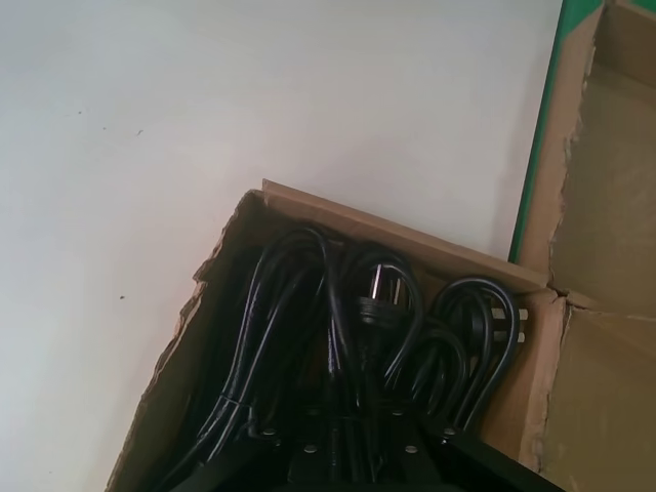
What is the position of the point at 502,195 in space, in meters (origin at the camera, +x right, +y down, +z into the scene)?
(0.132, -0.041, 0.307)

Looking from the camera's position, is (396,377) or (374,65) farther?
(374,65)

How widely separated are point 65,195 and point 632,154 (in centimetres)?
43.6

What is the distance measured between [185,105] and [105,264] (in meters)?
0.12

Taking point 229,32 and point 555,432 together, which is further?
point 229,32

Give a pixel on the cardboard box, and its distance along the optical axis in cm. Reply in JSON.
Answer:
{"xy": [220, 262], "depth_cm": 22.0}

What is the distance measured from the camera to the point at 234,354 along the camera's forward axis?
0.765ft

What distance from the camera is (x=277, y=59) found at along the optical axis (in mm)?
293

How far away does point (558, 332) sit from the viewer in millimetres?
235

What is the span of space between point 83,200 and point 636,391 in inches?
14.90

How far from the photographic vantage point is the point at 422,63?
0.32 meters

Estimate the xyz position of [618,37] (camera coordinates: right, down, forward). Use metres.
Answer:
(0.235, -0.172, 0.323)

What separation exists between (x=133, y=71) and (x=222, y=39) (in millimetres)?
66

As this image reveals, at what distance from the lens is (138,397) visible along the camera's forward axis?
0.23 meters

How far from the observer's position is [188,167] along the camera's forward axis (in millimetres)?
264

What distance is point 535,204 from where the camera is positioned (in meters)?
0.29

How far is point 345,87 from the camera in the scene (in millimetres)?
299

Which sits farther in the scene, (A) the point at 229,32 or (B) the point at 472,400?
(A) the point at 229,32
